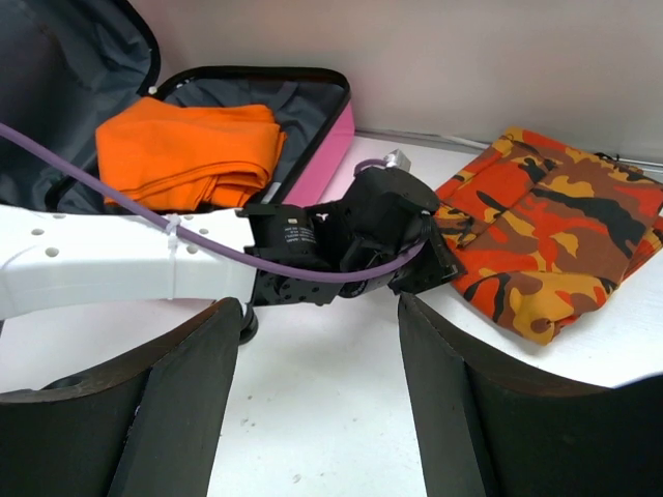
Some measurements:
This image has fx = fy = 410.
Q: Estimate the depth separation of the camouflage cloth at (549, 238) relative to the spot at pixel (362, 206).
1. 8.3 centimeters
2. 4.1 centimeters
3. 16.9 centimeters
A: 3. 16.9 centimeters
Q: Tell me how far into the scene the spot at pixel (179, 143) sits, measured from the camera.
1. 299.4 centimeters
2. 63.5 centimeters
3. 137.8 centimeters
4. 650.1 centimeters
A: 2. 63.5 centimeters
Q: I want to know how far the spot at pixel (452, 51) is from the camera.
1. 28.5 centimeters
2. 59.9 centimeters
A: 2. 59.9 centimeters
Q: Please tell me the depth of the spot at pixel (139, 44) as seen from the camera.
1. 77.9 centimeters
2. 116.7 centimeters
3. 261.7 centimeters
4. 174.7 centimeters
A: 1. 77.9 centimeters
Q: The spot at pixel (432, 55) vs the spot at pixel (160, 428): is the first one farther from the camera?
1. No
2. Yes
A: 2. Yes
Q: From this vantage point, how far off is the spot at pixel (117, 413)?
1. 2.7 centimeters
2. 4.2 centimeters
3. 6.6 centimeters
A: 3. 6.6 centimeters
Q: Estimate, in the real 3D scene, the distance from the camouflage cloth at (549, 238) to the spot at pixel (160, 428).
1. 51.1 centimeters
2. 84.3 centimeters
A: 1. 51.1 centimeters
